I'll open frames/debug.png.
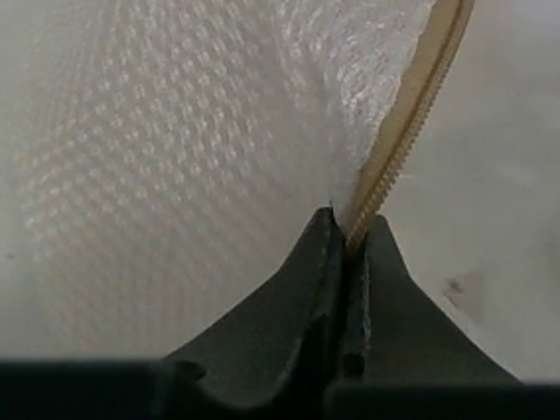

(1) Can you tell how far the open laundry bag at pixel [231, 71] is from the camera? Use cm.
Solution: 18.0
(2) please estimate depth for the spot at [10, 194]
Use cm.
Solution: 24.8
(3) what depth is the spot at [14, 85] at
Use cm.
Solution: 25.0
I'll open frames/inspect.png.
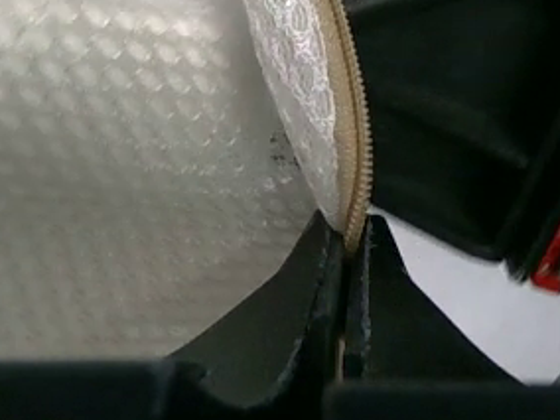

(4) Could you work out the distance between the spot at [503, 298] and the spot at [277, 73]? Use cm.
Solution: 30.1
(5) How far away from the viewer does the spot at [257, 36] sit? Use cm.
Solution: 15.1
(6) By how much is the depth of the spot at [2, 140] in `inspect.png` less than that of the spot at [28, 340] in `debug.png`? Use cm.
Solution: 7.9
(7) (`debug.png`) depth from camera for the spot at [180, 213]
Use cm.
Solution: 19.2
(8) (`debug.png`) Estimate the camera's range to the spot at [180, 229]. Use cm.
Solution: 19.3
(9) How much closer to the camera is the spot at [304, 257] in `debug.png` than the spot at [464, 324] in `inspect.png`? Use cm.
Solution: 27.1
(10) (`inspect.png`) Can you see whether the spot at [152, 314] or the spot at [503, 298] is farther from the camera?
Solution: spot at [503, 298]
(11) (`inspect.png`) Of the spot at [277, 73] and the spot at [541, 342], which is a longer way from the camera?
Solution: spot at [541, 342]
